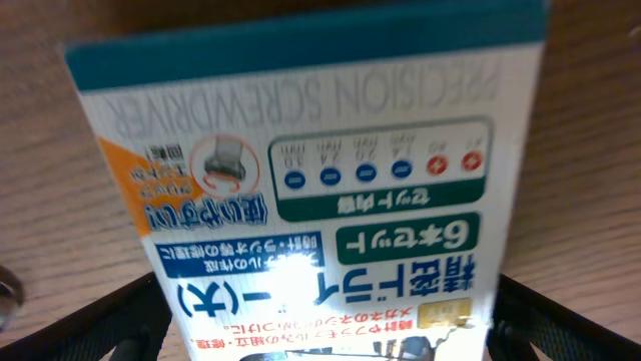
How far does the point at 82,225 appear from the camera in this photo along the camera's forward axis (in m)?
0.089

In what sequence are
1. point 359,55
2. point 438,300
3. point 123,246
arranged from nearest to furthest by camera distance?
point 359,55 → point 438,300 → point 123,246

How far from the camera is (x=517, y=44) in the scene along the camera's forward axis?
4.9 cm

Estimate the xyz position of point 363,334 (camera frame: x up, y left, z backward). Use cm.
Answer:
(-3.5, -1.0, -7.4)

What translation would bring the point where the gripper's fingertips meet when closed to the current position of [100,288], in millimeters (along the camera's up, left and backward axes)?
(1, 67, -4)

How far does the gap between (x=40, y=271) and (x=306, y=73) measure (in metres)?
0.103

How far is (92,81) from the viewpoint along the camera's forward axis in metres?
0.051

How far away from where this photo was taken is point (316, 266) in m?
0.065

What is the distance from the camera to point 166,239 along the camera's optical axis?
0.063 m

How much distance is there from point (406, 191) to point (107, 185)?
0.245ft

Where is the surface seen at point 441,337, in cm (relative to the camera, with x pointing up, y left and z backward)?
(-3.7, -2.9, -7.6)

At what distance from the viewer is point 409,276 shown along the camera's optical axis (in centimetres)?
6.7

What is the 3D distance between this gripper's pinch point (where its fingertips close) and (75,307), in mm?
78

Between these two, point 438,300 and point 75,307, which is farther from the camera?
point 75,307

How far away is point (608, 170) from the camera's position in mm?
81

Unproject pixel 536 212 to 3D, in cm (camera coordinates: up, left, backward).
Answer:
(-0.9, -5.9, -8.6)

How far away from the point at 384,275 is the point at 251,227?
2.9cm

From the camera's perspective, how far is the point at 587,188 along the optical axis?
0.083m

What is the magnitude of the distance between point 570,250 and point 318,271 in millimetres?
76

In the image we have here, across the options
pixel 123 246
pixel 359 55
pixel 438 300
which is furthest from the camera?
pixel 123 246

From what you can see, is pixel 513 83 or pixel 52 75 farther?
pixel 52 75

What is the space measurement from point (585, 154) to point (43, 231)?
0.473ft

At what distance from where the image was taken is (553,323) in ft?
0.214

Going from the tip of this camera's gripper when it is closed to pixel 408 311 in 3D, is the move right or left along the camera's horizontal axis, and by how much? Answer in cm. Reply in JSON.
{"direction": "right", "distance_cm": 2.0}

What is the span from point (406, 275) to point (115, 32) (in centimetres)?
7.9
